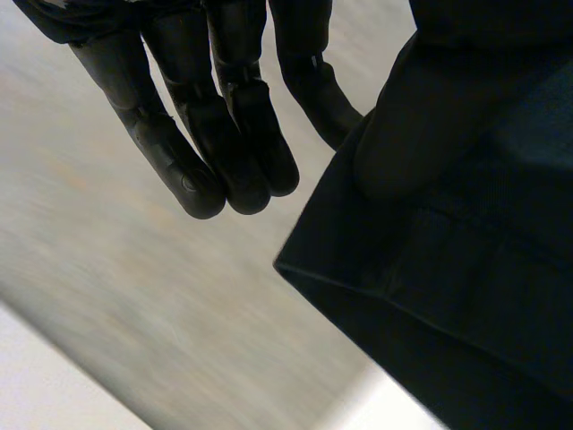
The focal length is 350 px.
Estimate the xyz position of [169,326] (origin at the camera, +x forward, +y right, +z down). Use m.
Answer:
(0.572, -0.192, 0.177)

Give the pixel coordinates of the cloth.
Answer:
(466, 260)

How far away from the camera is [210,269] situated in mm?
573

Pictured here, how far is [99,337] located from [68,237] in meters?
0.169

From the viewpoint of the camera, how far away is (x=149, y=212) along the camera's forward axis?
56.5cm

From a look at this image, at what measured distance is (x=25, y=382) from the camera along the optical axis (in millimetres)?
555

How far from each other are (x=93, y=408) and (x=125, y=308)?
6.63 inches

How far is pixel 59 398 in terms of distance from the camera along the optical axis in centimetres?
55.8

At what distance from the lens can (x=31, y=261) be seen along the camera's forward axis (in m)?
0.559

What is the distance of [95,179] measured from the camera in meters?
0.559

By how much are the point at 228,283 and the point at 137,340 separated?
0.577ft

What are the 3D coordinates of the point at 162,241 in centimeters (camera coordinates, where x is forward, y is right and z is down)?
(56.8, -20.2, 3.8)

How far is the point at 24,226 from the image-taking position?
55.6 cm

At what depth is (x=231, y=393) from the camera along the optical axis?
57.9 cm

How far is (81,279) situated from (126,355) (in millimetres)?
143
